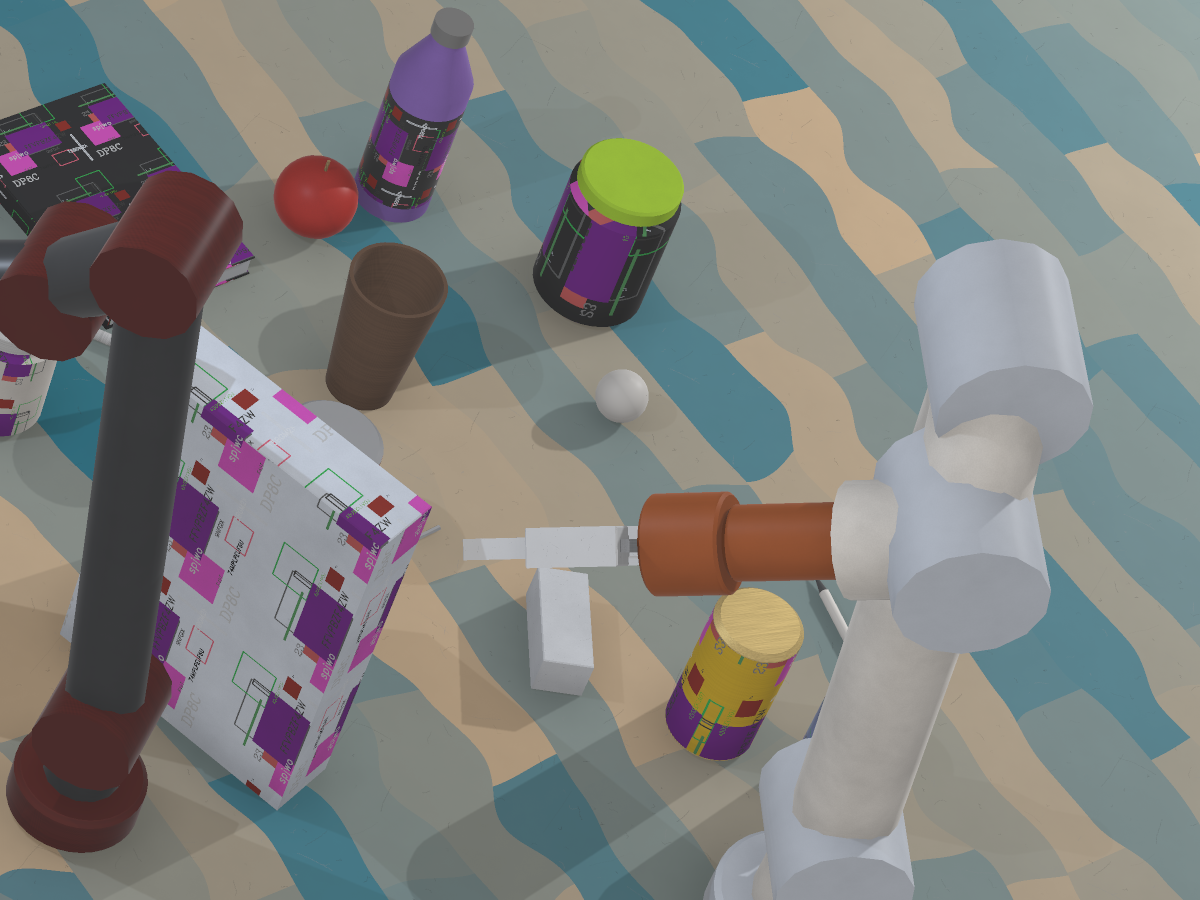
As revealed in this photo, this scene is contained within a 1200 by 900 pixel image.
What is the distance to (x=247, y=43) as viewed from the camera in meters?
3.73

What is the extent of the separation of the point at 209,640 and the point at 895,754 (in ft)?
1.53

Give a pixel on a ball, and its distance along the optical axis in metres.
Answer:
[621,396], 3.553 metres

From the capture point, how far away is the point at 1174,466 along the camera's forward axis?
372.4 cm

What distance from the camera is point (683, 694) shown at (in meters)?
3.37

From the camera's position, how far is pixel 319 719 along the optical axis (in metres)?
3.19

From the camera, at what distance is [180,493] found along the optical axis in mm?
3141

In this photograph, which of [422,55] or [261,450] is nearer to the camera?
[261,450]

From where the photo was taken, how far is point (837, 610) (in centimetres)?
351.0

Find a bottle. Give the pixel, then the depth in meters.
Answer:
[417,121], 3.574 meters

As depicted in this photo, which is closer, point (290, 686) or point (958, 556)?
point (958, 556)

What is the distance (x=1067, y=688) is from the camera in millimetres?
3536

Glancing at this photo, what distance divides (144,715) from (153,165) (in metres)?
0.61

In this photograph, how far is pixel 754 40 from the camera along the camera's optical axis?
390.9 cm

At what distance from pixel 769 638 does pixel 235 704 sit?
0.38 meters

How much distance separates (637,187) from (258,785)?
0.59m

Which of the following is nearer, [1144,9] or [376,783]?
[376,783]

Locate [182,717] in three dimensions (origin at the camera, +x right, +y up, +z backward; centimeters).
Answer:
(-28.3, -18.2, -326.0)

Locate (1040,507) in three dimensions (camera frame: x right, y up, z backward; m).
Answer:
(0.335, -0.044, -3.652)
